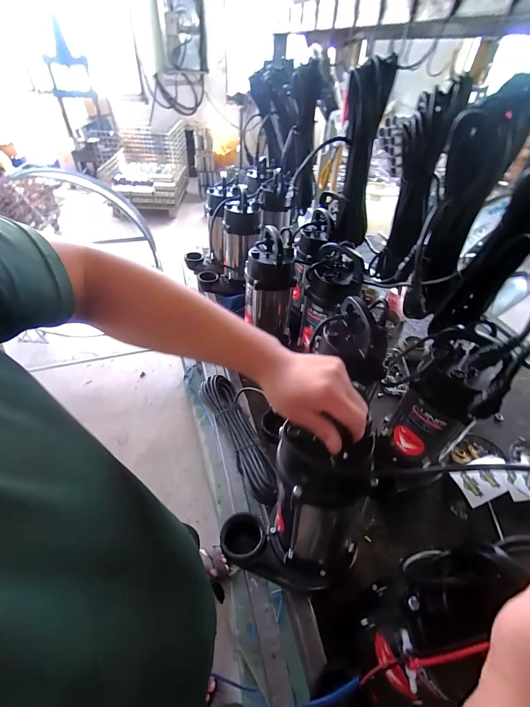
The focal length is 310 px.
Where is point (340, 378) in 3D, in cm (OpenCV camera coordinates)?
(8.2, 2.7, 33.1)

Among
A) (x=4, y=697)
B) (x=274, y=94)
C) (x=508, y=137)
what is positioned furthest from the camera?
(x=274, y=94)

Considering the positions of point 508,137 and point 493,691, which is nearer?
point 493,691

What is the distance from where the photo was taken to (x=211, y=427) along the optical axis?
1624mm

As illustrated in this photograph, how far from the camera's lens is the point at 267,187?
1.086 metres

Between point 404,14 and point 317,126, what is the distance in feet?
1.119

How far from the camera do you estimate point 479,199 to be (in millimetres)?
437

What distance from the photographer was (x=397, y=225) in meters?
0.598

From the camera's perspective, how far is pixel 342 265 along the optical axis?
0.711 metres

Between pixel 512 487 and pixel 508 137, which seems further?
pixel 512 487

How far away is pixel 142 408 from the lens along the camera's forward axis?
1.731 meters

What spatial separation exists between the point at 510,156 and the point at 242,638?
4.935 ft

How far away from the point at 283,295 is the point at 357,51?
2.668 ft

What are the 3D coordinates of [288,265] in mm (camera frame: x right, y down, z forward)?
(53, -202, 706)

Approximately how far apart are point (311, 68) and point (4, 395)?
3.153ft

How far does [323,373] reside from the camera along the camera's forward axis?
333 mm

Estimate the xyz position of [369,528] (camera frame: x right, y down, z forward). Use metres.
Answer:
(0.213, 0.357, 0.630)

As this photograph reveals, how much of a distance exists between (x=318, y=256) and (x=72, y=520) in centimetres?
63.2

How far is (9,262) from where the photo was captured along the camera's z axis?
0.258m

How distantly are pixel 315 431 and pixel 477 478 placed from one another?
0.550 meters

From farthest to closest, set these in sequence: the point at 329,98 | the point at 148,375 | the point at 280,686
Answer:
1. the point at 148,375
2. the point at 329,98
3. the point at 280,686

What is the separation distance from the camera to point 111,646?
0.206 m

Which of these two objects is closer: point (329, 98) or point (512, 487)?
point (512, 487)
